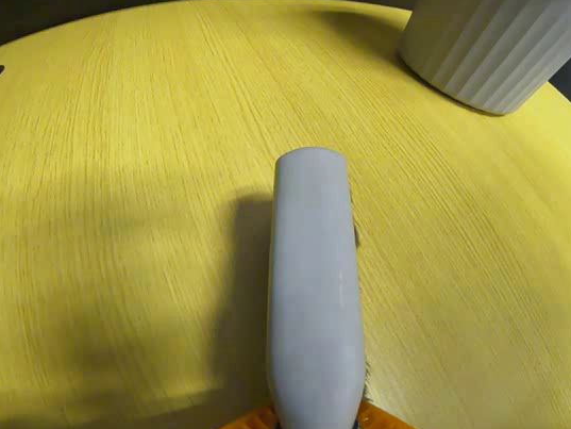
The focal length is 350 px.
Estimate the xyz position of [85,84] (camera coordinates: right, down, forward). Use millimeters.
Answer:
(-210, -158, 287)

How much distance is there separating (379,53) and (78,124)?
38.3cm

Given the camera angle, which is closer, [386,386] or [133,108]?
[386,386]

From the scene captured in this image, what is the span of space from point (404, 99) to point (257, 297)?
300 millimetres

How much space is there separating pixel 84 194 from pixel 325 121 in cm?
21.6

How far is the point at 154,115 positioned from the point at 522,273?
0.359m

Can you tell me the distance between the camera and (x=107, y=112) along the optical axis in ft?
0.873

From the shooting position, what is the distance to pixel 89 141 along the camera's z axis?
247 millimetres

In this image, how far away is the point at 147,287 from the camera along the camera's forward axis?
0.633 feet

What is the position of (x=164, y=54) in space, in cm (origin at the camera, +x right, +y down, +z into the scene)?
(-13.9, -20.6, 32.8)

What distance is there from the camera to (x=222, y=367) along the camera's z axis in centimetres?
17.2

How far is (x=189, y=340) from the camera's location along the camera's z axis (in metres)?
0.179

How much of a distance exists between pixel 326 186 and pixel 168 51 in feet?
0.994

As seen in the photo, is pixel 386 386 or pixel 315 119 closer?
pixel 386 386

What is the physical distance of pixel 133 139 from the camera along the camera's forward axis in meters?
0.254

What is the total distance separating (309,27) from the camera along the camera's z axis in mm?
424

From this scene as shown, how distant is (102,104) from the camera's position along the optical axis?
27.0cm

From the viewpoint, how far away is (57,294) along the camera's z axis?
179mm

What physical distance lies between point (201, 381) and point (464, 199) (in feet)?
0.883

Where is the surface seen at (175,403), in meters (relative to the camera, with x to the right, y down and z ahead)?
(-0.065, 0.116, 0.155)

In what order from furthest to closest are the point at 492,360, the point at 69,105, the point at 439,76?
the point at 439,76 → the point at 69,105 → the point at 492,360

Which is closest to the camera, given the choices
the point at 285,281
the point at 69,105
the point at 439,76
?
the point at 285,281
